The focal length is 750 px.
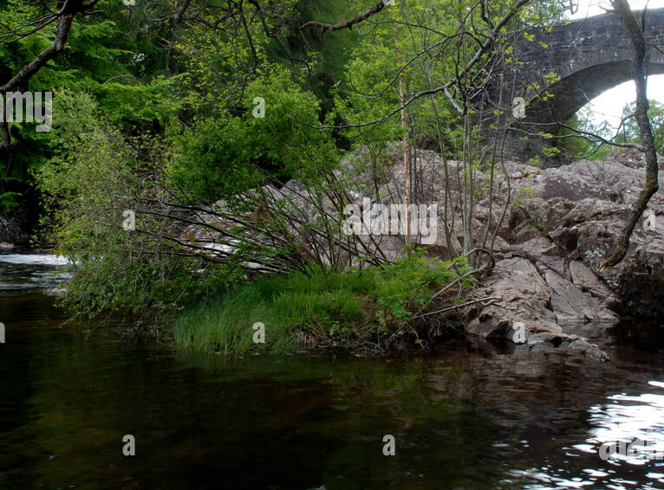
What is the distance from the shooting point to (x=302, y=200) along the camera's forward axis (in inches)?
577

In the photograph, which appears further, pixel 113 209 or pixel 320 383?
pixel 113 209

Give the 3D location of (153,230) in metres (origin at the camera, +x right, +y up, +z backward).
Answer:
(-3.22, 0.25, -13.86)

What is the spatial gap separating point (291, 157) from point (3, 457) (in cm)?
772

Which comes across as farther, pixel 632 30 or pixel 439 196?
pixel 439 196

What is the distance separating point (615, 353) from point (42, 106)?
16.4 meters

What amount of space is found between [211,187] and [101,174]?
91.5 inches

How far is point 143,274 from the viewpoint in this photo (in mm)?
14175

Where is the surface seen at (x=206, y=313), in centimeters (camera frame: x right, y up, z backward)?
(-216, -120, -1312)

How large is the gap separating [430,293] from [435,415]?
4865 mm

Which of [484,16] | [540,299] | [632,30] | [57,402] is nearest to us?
[632,30]

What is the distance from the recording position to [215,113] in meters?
14.0

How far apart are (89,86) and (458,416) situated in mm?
23634

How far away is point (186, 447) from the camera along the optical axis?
7214mm

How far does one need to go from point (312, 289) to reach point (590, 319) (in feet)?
19.5

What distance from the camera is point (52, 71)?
30242 millimetres

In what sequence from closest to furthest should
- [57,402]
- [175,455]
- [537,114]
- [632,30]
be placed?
[632,30], [175,455], [57,402], [537,114]

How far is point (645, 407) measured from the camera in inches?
339

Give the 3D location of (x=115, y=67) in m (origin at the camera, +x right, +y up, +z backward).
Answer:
(-9.03, 7.43, -32.34)

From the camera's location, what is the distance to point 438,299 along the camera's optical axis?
1336cm

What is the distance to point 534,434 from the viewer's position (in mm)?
7628

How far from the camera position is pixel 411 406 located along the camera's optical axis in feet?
28.7

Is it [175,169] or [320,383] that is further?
[175,169]
